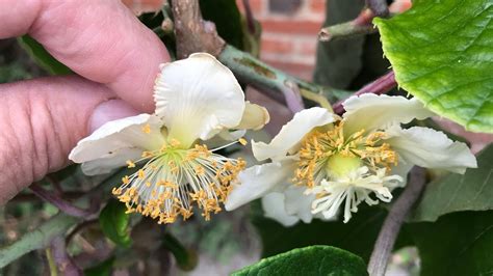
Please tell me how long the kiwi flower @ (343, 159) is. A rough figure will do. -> 55 millimetres
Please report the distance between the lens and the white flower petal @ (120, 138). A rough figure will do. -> 251 millimetres
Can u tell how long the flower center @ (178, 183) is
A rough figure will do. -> 31 millimetres
